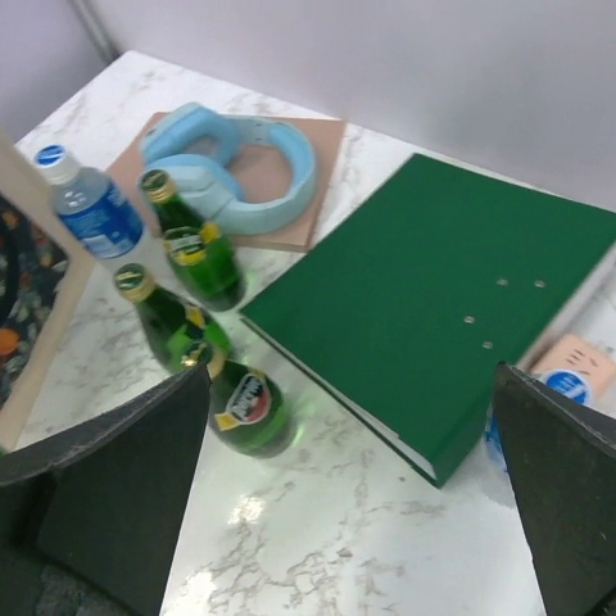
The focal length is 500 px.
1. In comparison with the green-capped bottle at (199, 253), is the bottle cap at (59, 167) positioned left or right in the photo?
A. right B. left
B.
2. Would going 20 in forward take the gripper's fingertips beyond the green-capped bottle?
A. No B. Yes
B.
